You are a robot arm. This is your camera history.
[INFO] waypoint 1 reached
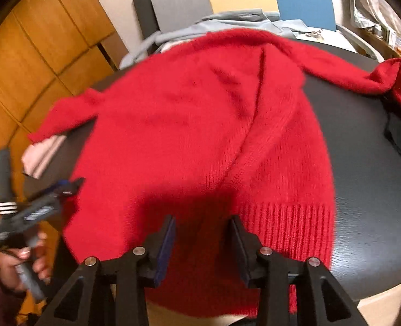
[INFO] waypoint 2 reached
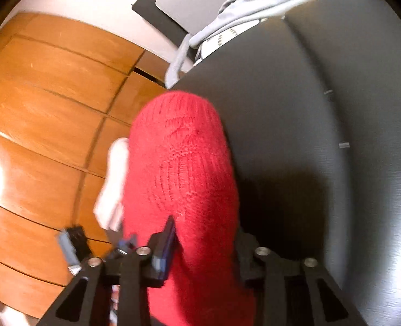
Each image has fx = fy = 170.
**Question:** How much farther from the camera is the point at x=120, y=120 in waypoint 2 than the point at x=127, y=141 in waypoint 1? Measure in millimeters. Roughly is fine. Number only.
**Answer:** 774

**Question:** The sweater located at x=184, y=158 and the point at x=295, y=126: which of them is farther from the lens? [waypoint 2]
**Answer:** point at x=295, y=126

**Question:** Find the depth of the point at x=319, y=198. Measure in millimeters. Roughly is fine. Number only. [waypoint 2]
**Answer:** 98

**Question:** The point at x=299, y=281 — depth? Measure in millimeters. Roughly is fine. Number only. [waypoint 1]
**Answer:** 58

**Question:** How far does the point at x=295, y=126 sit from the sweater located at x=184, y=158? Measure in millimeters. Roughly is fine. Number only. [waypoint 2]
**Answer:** 106

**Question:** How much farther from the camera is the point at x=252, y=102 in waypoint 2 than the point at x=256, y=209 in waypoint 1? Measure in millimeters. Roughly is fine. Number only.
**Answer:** 67

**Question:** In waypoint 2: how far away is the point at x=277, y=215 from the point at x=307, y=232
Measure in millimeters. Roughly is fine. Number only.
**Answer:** 30

